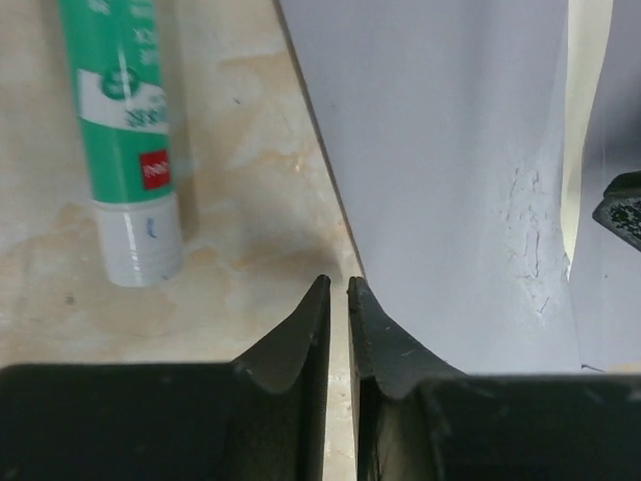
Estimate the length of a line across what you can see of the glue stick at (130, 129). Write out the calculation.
Physical size ~ 1.8 cm
Opposite edges: (82, 135), (167, 125)
Size in the image = sqrt((167 - 82)**2 + (135 - 125)**2) = 86 px
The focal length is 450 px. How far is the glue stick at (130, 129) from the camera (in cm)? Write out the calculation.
Depth = focal length * physical size / size in the image = 450 * 1.8 / 86 = 9.4 cm
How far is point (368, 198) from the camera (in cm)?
15.0
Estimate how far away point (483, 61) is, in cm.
14.5
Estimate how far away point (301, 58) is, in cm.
12.6
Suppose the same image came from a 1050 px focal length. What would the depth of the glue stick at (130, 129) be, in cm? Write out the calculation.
Depth = focal length * physical size / size in the image = 1050 * 1.8 / 86 = 22.0 cm
